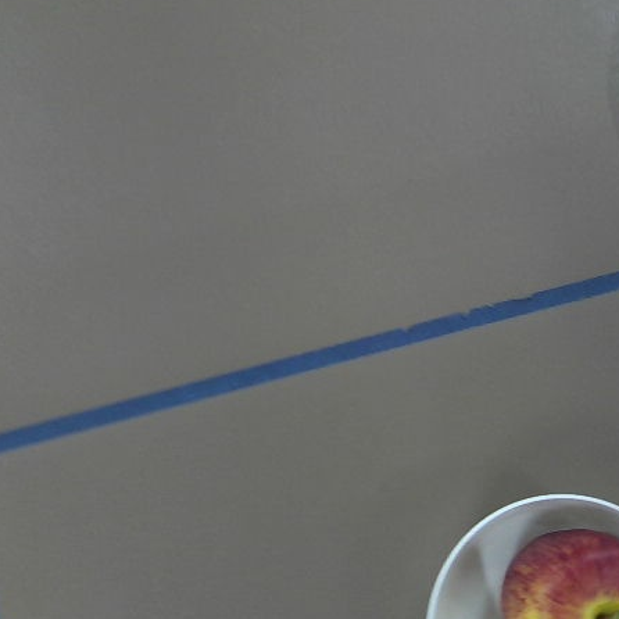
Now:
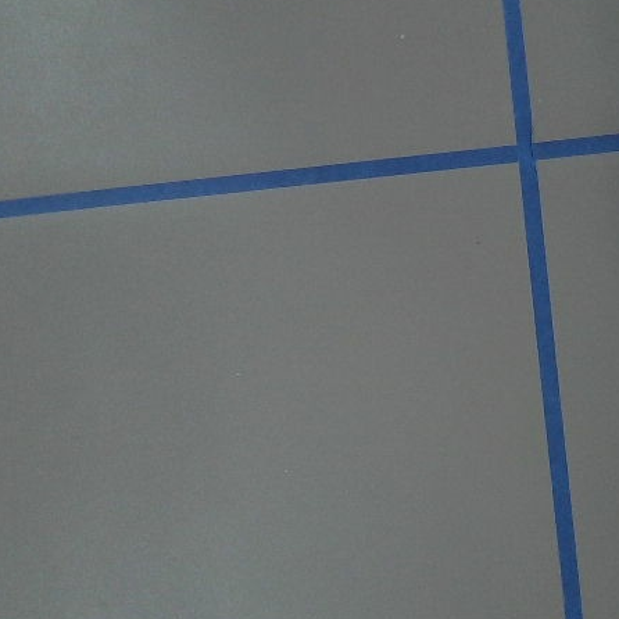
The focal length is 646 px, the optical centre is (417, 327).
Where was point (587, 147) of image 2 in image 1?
[20, 437]
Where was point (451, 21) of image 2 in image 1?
out of view
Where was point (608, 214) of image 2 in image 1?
[49, 509]
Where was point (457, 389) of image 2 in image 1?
out of view
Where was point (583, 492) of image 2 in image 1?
out of view
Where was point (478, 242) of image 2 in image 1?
out of view
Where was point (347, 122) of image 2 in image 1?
out of view
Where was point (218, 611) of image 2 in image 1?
out of view
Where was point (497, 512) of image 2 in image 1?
out of view
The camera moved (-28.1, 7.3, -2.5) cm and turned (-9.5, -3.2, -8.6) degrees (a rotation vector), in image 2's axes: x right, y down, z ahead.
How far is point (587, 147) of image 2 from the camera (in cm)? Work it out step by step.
In image 1: (20, 437)
Lens distortion: small
With the camera's turn undone = (20, 437) rotated by (9.5, 3.2, 8.6) degrees = (67, 272)
Disparity in x = 67 - 587 = -520 px
Pixels from centre = 67 - 417 = -350 px
Depth = (focal length * move right - pixels from centre * move ahead) / disparity = (646 * (-28.1) - (-350) * (-2.5)) / (-520) = (-18152.6 - 875) / (-520) = -19027.6 / (-520) = 36.6 cm
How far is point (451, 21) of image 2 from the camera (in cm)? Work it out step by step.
In image 1: out of view, so can't triangulate
Depth by eye ~ 36.6 cm
